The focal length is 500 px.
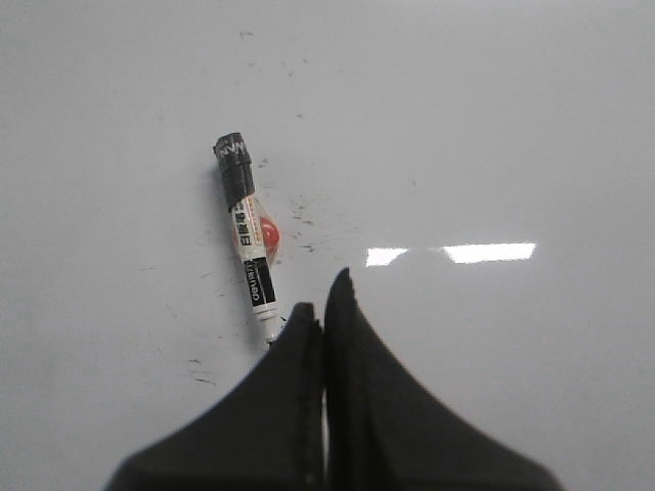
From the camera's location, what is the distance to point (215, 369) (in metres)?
0.32

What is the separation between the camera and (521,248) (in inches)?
13.07

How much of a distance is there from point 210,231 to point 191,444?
28.0 cm

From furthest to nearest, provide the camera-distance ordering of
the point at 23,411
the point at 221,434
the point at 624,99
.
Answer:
the point at 624,99 > the point at 23,411 > the point at 221,434

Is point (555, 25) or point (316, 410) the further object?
point (555, 25)

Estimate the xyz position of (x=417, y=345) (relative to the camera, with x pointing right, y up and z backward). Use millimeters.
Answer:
(57, -78, -322)

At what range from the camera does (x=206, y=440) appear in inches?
2.54

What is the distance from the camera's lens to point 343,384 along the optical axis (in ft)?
0.31

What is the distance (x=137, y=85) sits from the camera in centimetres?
35.1

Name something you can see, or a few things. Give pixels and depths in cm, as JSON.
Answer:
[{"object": "marker", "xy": [247, 240], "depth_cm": 30.7}]

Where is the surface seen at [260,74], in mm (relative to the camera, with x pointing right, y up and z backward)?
(-47, 104, -351)

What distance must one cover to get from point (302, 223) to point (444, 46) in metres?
0.16

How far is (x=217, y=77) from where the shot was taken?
35.1cm

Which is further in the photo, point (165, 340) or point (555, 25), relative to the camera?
point (555, 25)

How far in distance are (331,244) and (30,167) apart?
211mm

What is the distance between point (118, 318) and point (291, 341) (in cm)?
25.8

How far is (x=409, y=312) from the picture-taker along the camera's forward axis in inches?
12.81

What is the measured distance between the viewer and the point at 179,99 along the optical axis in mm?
349
